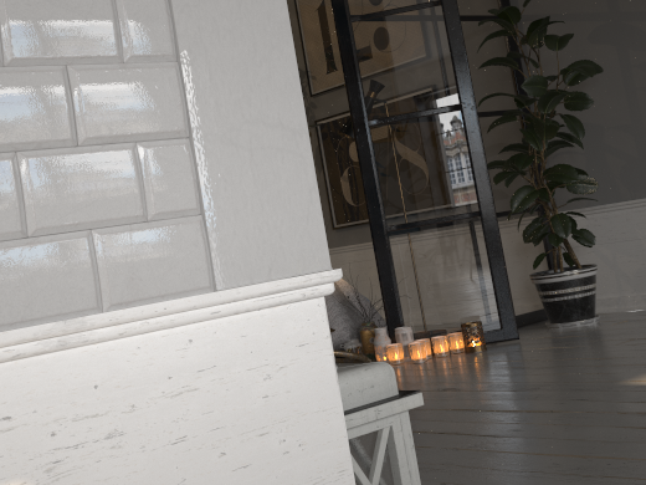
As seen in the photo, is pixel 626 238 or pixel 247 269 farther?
pixel 626 238

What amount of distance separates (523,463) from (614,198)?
11.6ft

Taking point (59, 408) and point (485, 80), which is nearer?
point (59, 408)

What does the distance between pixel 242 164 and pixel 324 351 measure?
0.34 meters

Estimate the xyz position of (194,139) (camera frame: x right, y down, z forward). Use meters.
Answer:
(-0.20, -0.16, 1.68)

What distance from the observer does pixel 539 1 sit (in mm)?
6384

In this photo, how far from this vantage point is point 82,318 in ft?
5.04

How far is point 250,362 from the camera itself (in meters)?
1.74

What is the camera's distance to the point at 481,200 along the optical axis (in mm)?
5615

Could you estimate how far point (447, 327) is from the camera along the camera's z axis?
566cm

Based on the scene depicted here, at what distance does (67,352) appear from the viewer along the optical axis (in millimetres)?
1545

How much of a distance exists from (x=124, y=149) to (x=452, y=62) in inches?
165

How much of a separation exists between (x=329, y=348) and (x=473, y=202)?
388 cm

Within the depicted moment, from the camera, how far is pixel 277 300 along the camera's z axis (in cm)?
177

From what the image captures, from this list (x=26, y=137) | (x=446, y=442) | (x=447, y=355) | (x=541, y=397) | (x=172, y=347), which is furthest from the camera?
(x=447, y=355)

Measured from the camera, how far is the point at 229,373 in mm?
1710

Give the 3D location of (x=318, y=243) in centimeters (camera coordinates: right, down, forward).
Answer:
(-1, 0, 182)

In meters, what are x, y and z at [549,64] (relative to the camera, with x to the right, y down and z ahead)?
(1.32, -1.04, 6.39)

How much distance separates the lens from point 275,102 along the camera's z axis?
1791 millimetres

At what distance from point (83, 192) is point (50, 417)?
312 millimetres

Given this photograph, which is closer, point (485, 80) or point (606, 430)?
point (606, 430)

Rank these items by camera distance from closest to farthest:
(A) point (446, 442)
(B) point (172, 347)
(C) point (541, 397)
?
(B) point (172, 347) < (A) point (446, 442) < (C) point (541, 397)

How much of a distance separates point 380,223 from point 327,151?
7.87 feet
